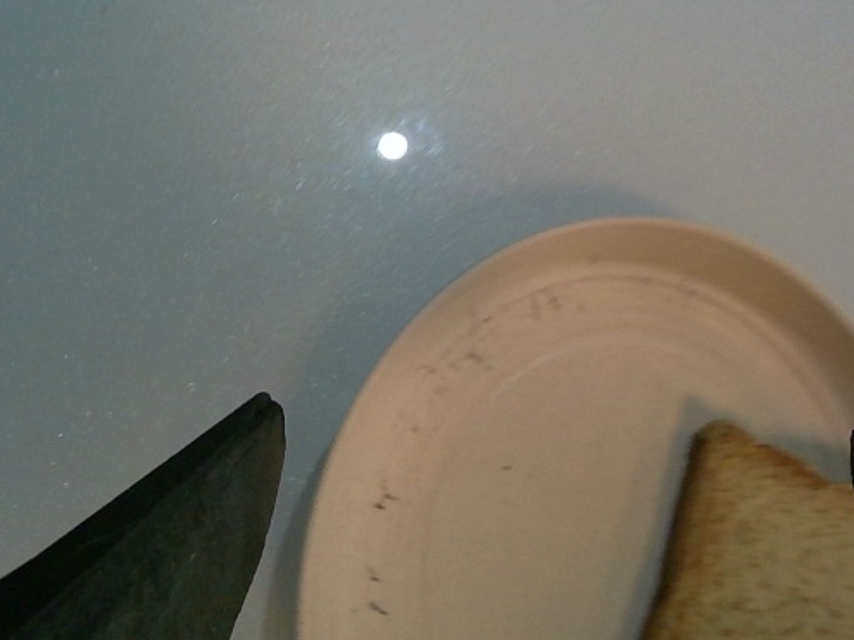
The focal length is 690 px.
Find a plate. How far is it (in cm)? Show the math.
Position in the image: (502, 444)
Endpoints: (410, 322), (653, 589)
Size in the image = √((653 - 410)² + (589 - 322)²) = 361 px
True size ≈ 12.0 cm
Depth = focal length × true size / size in the image = 690 × 12.0 / 361 = 22.9 cm
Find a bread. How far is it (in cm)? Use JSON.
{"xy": [778, 582], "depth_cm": 21.5}
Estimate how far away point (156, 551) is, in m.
0.070
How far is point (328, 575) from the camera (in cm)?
18.2
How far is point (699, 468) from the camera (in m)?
0.234
